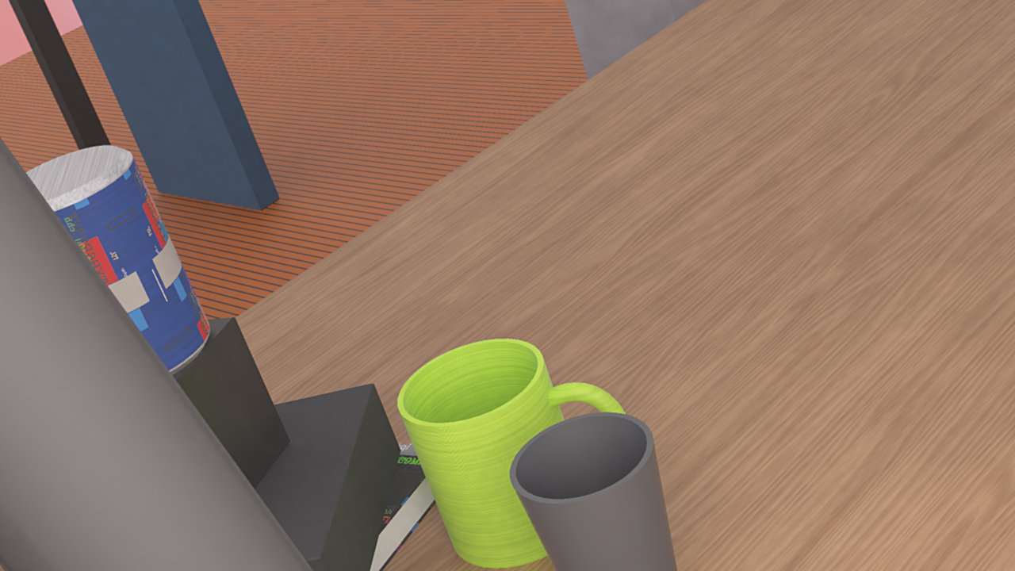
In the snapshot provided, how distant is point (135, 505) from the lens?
0.39 metres

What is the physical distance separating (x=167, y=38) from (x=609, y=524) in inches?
100.17

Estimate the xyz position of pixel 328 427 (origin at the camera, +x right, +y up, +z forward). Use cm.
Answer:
(-10.1, -8.1, 82.1)

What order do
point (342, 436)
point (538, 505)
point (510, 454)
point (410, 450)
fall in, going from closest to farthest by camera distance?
point (538, 505) < point (510, 454) < point (342, 436) < point (410, 450)

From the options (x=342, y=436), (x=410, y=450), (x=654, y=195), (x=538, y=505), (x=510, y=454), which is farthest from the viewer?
(x=654, y=195)

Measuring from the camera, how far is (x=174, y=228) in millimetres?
3177

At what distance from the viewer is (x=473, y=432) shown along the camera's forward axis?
0.74 m

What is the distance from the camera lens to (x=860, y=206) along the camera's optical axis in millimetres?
1014

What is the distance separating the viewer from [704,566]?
0.73 m

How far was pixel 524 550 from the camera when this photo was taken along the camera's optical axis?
0.77 m

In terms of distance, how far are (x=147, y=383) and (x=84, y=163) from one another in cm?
35.4

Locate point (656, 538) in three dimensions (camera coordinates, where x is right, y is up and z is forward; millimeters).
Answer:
(68, -115, 659)

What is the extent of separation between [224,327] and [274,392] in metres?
0.27

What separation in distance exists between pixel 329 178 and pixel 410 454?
7.685ft

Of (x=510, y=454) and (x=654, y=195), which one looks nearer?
(x=510, y=454)

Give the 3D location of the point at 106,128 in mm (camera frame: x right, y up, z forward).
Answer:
(-1119, 437, 4045)

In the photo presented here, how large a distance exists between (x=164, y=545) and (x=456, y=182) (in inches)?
35.34

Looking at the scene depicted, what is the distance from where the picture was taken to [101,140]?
3.70 meters

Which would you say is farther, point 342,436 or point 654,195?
point 654,195

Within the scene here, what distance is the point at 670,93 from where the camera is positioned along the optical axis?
1310 mm

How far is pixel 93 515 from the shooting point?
1.271ft

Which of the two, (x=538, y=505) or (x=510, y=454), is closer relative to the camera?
(x=538, y=505)

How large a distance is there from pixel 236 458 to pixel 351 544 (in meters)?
0.08
